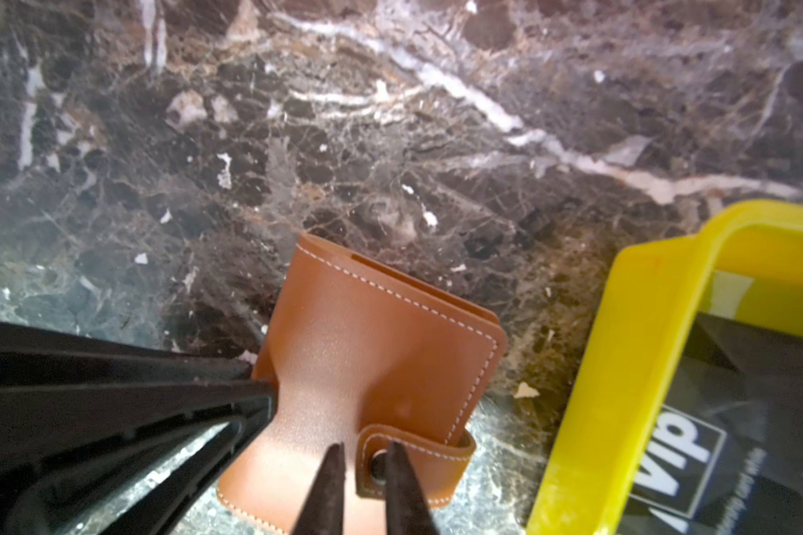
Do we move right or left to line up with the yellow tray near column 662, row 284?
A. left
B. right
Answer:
B
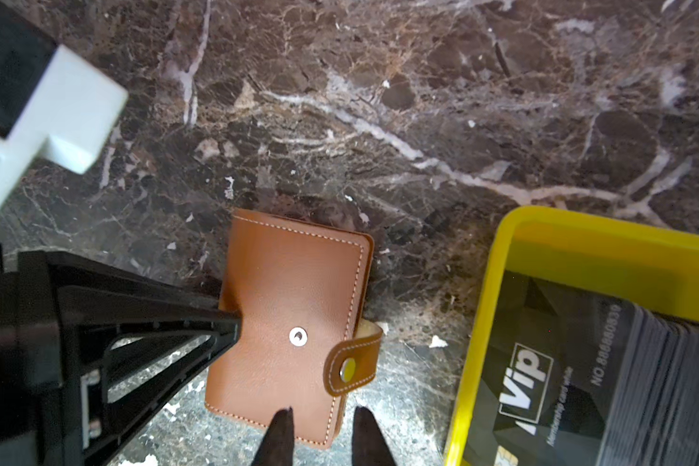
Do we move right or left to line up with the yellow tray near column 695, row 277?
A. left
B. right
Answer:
B
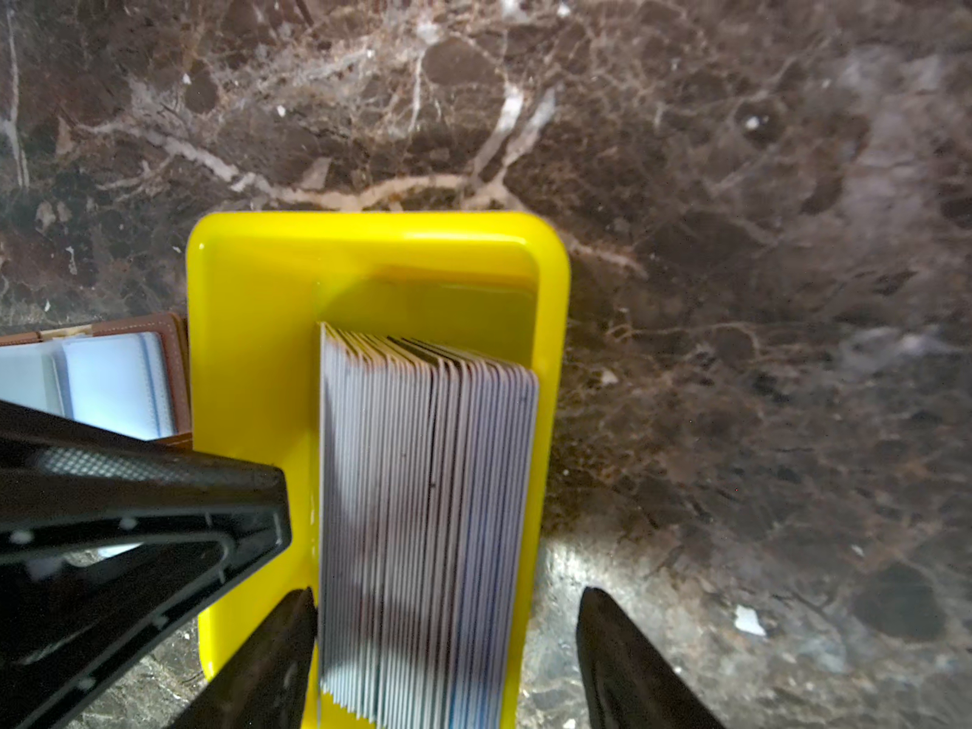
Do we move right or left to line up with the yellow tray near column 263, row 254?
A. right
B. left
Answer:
B
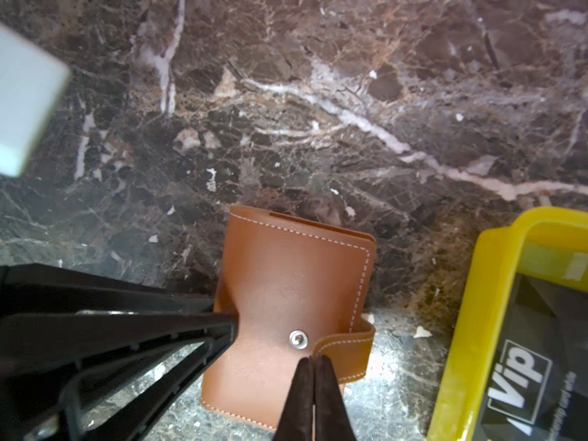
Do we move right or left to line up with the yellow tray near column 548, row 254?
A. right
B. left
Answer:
A
